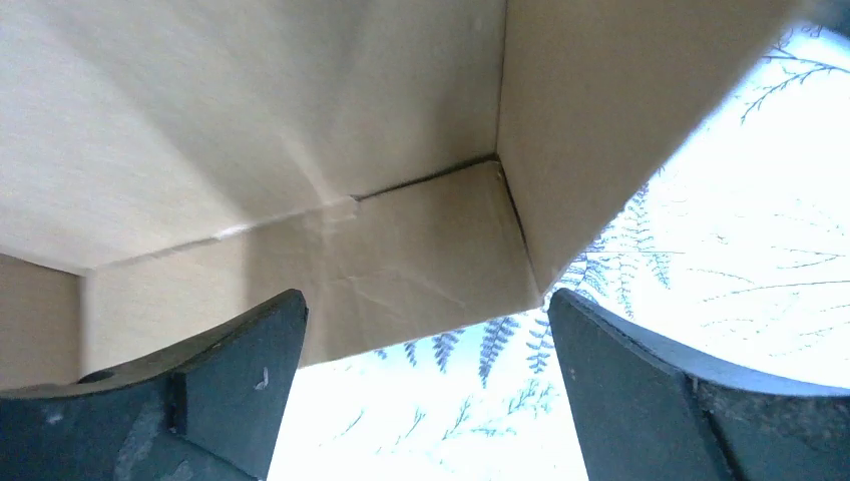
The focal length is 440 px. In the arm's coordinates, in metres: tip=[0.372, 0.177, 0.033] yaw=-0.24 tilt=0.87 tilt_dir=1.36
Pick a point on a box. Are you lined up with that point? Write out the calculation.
Box: pixel (367, 212)
Where the gripper would land, going straight down: (429, 291)
Gap right in the picture ≈ -0.025 m
Gap up in the picture ≈ 0.032 m
Picture right, in the arm's axes = (cos(yaw), sin(yaw)) = (cos(-0.24), sin(-0.24)) = (0.971, -0.238)
Picture up, in the arm's axes = (-sin(yaw), cos(yaw)) = (0.238, 0.971)
Move = gap right · picture right + gap up · picture up = -0.025 · (0.971, -0.238) + 0.032 · (0.238, 0.971) = (-0.017, 0.037) m
Target = tip + move = (0.372, 0.177) + (-0.017, 0.037) = (0.355, 0.214) m
Distance to move = √((-0.017)² + 0.037²) = 0.041 m
Lined up (within 0.02 m)? 0.041 ≥ 0.02, so no
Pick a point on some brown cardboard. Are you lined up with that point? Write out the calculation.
Brown cardboard: pixel (405, 261)
Where the gripper would land, going straight down: (429, 291)
Gap right in the picture ≈ -0.009 m
Gap up in the picture ≈ 0.012 m
Picture right, in the arm's axes = (cos(yaw), sin(yaw)) = (cos(-0.24), sin(-0.24)) = (0.971, -0.238)
Picture up, in the arm's axes = (-sin(yaw), cos(yaw)) = (0.238, 0.971)
Move = gap right · picture right + gap up · picture up = -0.009 · (0.971, -0.238) + 0.012 · (0.238, 0.971) = (-0.006, 0.014) m
Target = tip + move = (0.372, 0.177) + (-0.006, 0.014) = (0.366, 0.191) m
Distance to move = √((-0.006)² + 0.014²) = 0.015 m
Lined up (within 0.02 m)? 0.015 < 0.02, so yes
